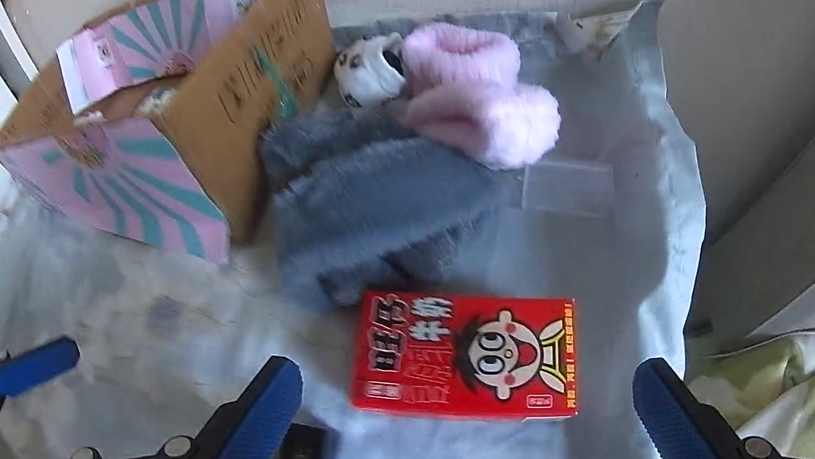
### Suppose a robot must pull the cardboard box at (158, 199), not push it, so it lines up with the image centre. Which side of the cardboard box at (158, 199) should the gripper hold, left or right?
Right.

### Someone sharing the camera's viewpoint is told to glance toward the cardboard box at (158, 199). With 12 o'clock straight ahead, should they glance nearer 3 o'clock or 9 o'clock?
9 o'clock.

